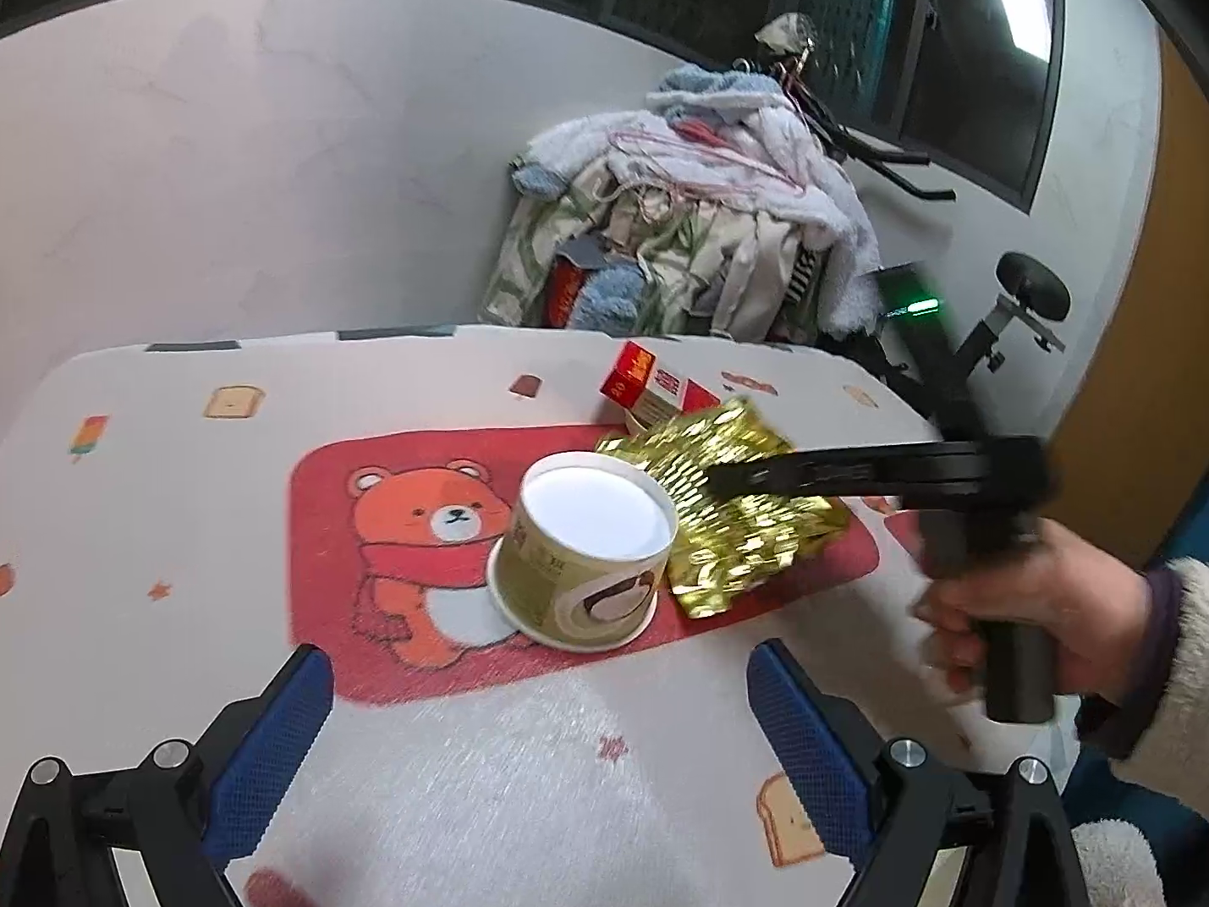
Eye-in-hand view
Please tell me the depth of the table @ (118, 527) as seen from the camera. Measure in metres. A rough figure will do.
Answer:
~0.22 metres.
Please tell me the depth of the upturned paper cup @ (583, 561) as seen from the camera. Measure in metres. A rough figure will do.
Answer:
~0.20 metres.
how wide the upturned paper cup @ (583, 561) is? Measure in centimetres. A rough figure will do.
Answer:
~7 centimetres.
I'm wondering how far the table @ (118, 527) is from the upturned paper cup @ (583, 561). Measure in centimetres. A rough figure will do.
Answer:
~25 centimetres.
